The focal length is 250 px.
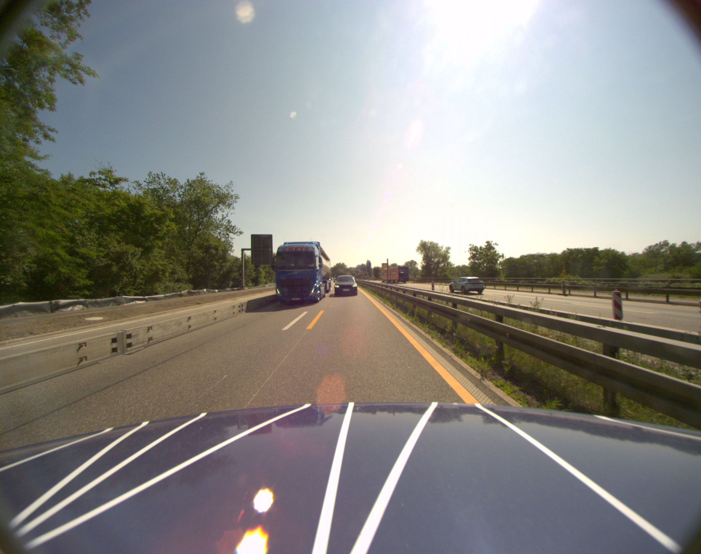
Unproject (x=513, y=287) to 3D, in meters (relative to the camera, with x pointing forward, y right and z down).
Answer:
(29.84, 19.55, 0.92)

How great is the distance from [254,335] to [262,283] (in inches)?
1598

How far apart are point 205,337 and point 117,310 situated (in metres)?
9.47

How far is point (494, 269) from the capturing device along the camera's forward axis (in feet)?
137

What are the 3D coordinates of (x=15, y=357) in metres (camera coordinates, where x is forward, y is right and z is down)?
(6.01, -8.21, 1.89)

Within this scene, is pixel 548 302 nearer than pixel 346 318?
No

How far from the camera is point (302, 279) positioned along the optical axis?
1401cm

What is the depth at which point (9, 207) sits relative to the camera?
11.4 m

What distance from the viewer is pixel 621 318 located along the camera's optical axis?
8.88m

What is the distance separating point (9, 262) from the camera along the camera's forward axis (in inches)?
421

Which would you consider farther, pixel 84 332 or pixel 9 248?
pixel 9 248

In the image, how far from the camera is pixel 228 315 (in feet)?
32.9

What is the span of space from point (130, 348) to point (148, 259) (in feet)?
59.1

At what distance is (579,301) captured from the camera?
16141 mm

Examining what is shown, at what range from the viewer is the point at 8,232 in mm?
10607

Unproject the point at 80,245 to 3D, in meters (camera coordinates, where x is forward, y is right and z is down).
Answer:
(14.06, -15.48, -1.95)

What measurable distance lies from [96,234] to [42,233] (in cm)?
582

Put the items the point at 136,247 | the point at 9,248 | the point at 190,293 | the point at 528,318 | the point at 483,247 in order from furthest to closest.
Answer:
1. the point at 483,247
2. the point at 190,293
3. the point at 136,247
4. the point at 9,248
5. the point at 528,318

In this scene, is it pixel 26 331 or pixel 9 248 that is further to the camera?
pixel 9 248

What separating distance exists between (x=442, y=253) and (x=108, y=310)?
6121 centimetres

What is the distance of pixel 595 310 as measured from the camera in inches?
501

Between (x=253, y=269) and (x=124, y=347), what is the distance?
35504mm

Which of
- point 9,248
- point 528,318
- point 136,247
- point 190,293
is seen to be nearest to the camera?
point 528,318
